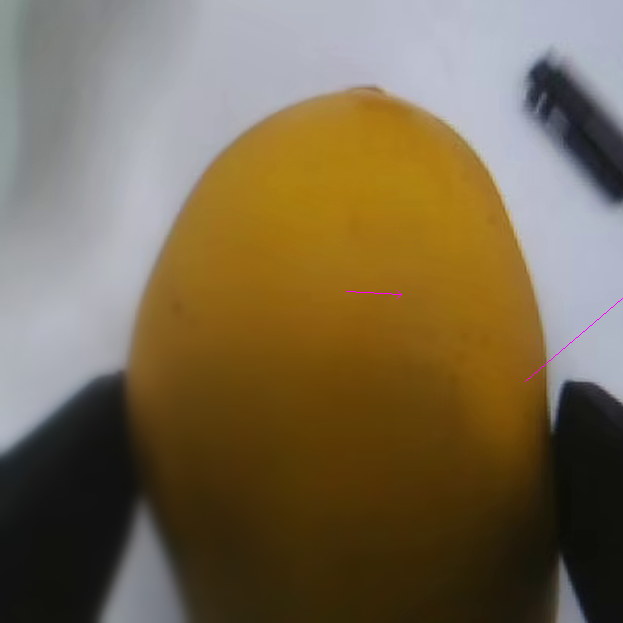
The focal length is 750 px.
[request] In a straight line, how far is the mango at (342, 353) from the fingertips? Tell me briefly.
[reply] Measured from the fingertips, the mango at (342, 353) is 3.7 cm away.
